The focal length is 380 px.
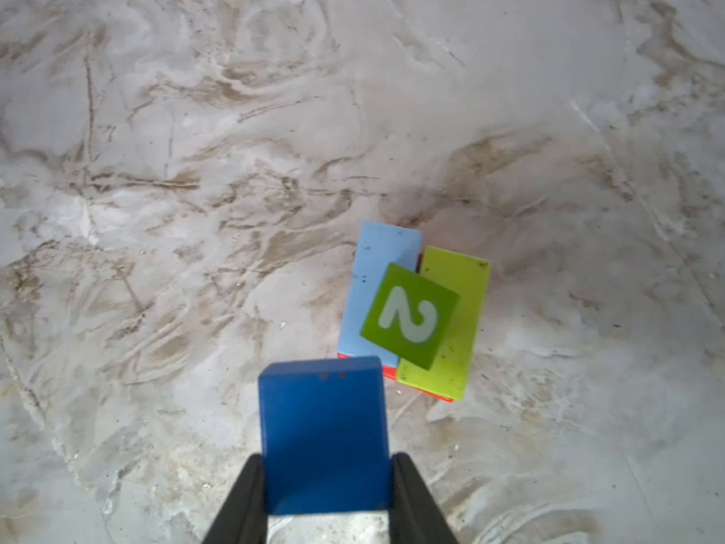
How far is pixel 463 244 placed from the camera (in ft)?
0.726

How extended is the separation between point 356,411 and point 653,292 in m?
0.200

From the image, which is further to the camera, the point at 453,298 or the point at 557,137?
the point at 557,137

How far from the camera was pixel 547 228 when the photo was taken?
0.719 ft

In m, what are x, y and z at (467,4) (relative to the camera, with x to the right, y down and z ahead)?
(0.062, -0.152, 0.230)

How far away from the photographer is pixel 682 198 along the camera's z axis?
0.216 m

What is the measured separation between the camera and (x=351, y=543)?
215 millimetres

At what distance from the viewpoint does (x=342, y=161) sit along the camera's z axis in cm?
22.9

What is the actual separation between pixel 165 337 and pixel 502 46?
26.3 centimetres

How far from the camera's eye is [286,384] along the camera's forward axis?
0.087 m

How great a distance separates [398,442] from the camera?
0.217 m

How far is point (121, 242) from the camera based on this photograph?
0.234 m

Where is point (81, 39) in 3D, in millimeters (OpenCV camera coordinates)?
(-200, -155, 245)

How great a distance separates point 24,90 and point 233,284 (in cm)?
20.9

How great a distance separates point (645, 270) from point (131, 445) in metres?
0.311

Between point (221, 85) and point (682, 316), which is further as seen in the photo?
point (221, 85)
